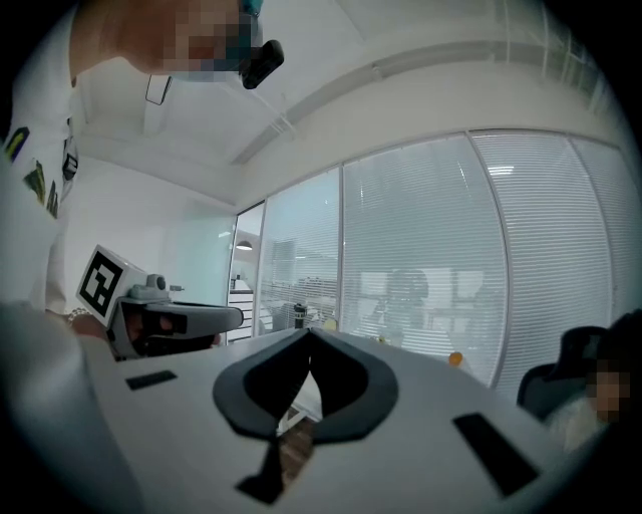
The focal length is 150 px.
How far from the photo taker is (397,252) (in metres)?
0.956

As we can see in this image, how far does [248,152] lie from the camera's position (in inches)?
93.97

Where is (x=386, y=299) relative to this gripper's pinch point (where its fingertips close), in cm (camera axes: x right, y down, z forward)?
(44.9, 24.8, 83.8)

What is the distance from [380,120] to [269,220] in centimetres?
165.1

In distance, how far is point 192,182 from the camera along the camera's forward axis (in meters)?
1.974

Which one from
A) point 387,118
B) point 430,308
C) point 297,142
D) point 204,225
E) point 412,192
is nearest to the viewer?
point 430,308

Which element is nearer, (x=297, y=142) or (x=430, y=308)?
(x=430, y=308)

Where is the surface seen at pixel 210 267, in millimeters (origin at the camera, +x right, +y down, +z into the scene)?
(-1742, 204, 2084)

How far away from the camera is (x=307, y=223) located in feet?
4.745

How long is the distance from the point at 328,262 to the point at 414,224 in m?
0.709

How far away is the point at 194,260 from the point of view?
6.316 feet

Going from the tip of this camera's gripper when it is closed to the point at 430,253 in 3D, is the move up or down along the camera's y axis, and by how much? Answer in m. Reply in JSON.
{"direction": "up", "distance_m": 0.060}

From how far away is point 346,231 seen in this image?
47.21 inches

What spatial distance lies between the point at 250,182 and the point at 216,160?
91.7 centimetres

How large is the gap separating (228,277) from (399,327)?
8.054ft

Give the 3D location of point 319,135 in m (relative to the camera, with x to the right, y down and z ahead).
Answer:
(-0.013, -1.463, 1.573)

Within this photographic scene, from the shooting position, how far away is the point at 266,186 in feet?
6.497

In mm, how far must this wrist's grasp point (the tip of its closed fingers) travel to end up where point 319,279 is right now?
1166

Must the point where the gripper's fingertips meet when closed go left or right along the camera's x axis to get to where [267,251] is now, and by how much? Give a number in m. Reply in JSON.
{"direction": "left", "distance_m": 0.618}

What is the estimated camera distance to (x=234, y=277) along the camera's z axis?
2.441 meters

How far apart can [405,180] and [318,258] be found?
3.090 feet

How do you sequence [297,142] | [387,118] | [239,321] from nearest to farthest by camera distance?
[239,321]
[387,118]
[297,142]

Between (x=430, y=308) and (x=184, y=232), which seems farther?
(x=184, y=232)

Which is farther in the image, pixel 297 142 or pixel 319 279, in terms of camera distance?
pixel 297 142

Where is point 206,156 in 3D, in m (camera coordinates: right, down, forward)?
(-2.092, -1.803, 2.090)

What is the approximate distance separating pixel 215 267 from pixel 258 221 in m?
1.020

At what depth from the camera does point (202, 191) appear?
6.851 feet
